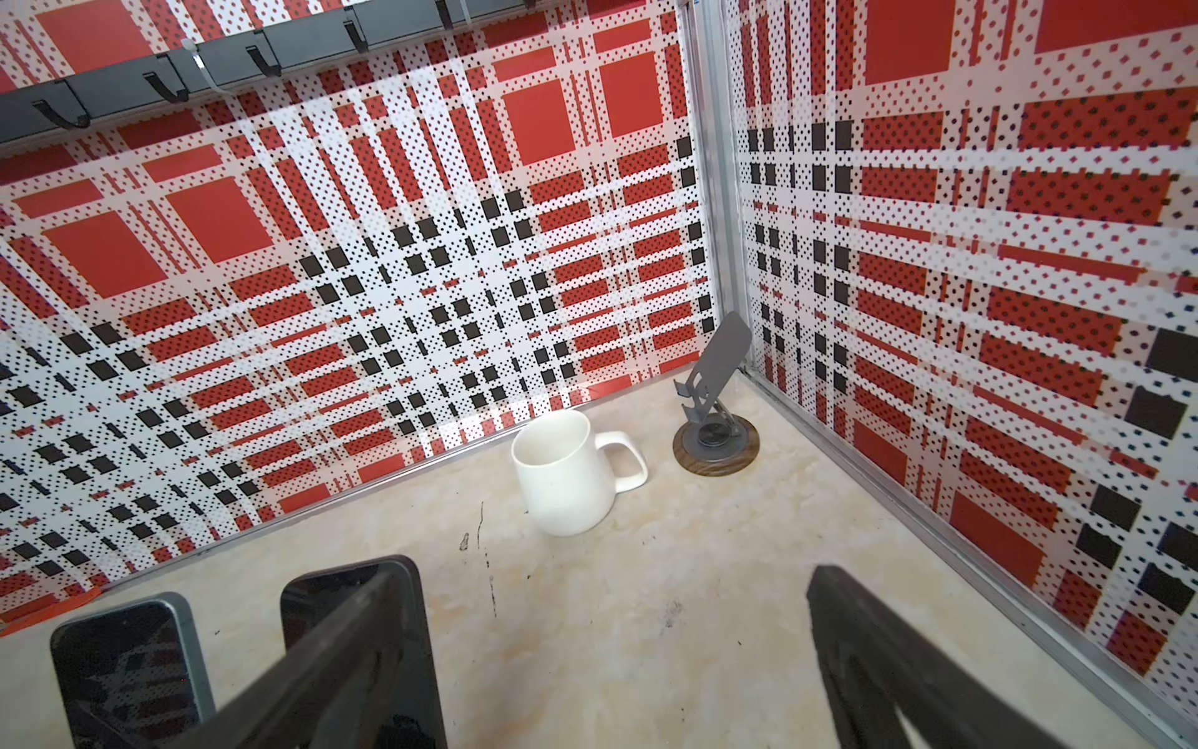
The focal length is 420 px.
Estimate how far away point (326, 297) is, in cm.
51.7
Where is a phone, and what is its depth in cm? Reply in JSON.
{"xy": [314, 594], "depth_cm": 20.7}
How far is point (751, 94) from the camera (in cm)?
45.7
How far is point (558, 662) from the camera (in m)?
0.32
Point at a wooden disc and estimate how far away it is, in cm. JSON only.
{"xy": [725, 466], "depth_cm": 43.2}
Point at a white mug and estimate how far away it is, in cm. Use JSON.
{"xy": [571, 487], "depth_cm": 38.7}
